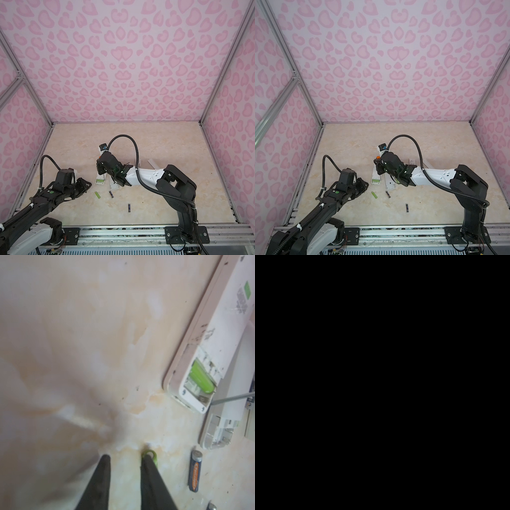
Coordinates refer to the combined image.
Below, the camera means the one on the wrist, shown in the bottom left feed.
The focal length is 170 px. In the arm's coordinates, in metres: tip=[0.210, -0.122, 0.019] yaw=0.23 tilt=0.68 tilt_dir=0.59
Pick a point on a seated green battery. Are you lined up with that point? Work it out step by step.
Seated green battery: at (201, 378)
Spot straight below the gripper: (110, 451)
Gap right in the image ≈ 0.074 m
Gap up in the image ≈ 0.035 m
Image right, in the arm's axes = (cos(yaw), sin(yaw)) = (cos(0.23), sin(0.23)) = (0.974, 0.228)
Image up, in the arm's axes = (-sin(yaw), cos(yaw)) = (-0.228, 0.974)
Move = gap right × image right + gap up × image up = 0.074 × (0.974, 0.228) + 0.035 × (-0.228, 0.974) = (0.064, 0.051) m
Target = tip + move = (0.210, -0.122) + (0.064, 0.051) = (0.274, -0.071) m
Distance to move = √(0.064² + 0.051²) = 0.082 m
Lined up (within 0.02 m)? 0.082 ≥ 0.02, so no
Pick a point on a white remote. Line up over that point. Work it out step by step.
White remote: at (229, 318)
Spot straight below the gripper: (110, 451)
Gap right in the image ≈ 0.097 m
Gap up in the image ≈ 0.077 m
Image right, in the arm's axes = (cos(yaw), sin(yaw)) = (cos(0.23), sin(0.23)) = (0.974, 0.228)
Image up, in the arm's axes = (-sin(yaw), cos(yaw)) = (-0.228, 0.974)
Move = gap right × image right + gap up × image up = 0.097 × (0.974, 0.228) + 0.077 × (-0.228, 0.974) = (0.077, 0.097) m
Target = tip + move = (0.210, -0.122) + (0.077, 0.097) = (0.287, -0.025) m
Distance to move = √(0.077² + 0.097²) = 0.124 m
Already lined up (within 0.02 m)? 0.124 ≥ 0.02, so no
